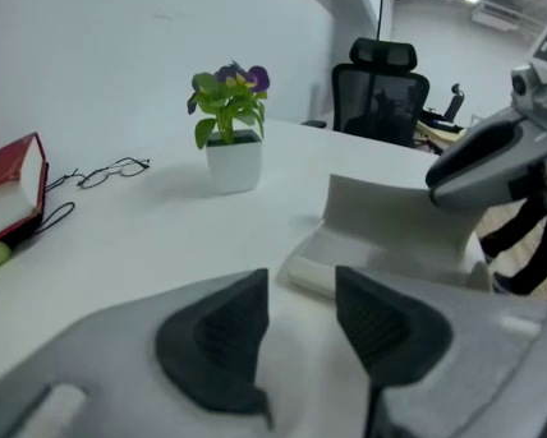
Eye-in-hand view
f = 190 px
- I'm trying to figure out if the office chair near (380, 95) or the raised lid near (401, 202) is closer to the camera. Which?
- Pretty sure it's the raised lid.
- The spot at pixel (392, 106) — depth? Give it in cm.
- About 73 cm.
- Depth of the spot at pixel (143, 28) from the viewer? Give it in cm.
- Roughly 22 cm from the viewpoint.
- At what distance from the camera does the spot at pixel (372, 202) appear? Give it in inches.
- Approximately 7 in.
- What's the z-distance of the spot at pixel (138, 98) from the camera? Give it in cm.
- Looks like 30 cm.
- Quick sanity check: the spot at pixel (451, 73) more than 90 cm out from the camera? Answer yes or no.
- Yes.
